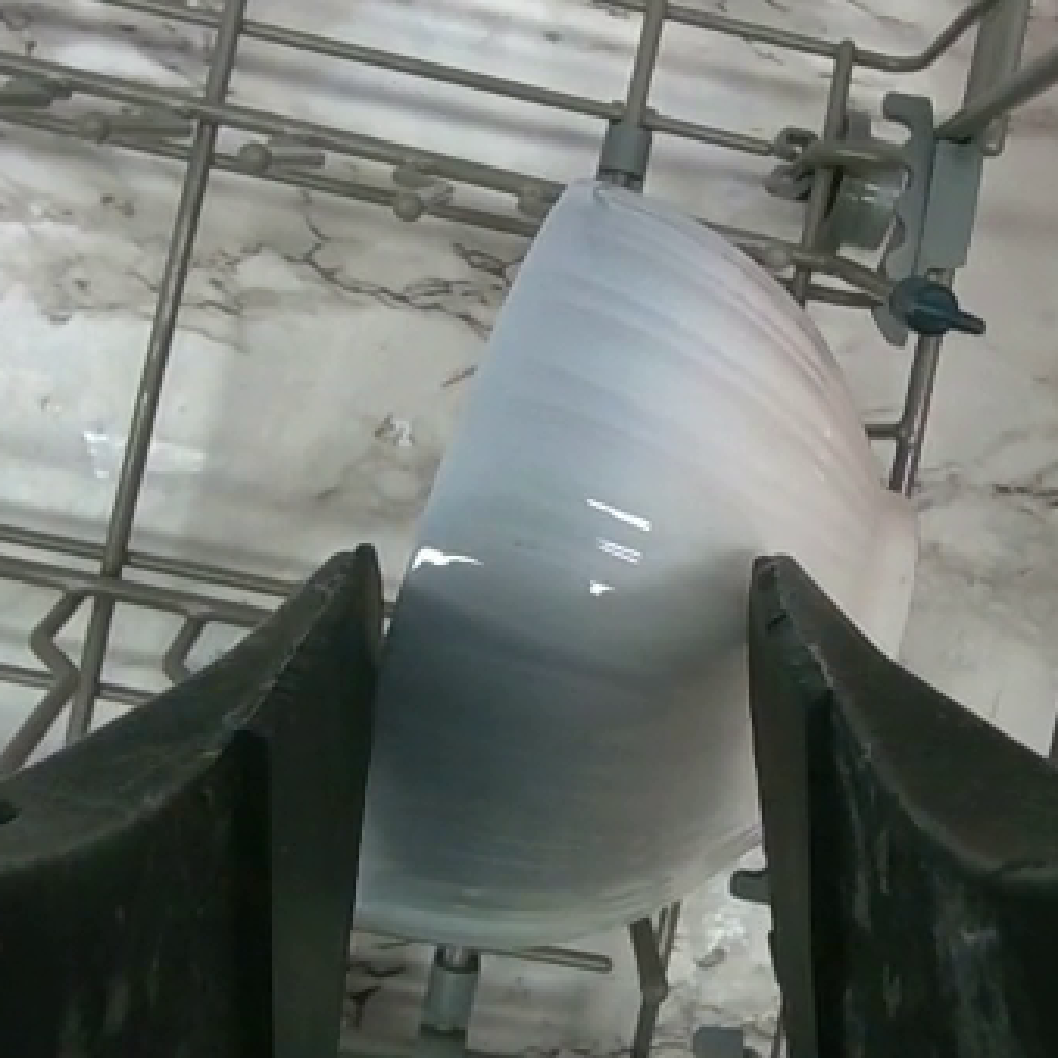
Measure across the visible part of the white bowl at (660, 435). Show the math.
Real span ≈ 9.1 cm
Edge pixels: (541, 940), (764, 271)
Span in pixels = sqrt((764 - 541)^2 + (940 - 271)^2) = 705 px
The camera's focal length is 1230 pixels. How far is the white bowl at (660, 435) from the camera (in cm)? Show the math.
Depth = focal length * real span / span in pixels = 1230 * 9.1 / 705 = 15.9 cm
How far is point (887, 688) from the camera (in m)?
0.100
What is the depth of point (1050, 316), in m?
0.322
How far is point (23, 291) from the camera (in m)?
0.292
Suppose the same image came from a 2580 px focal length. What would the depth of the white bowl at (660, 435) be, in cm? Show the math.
Depth = focal length * real span / span in pixels = 2580 * 9.1 / 705 = 33.3 cm
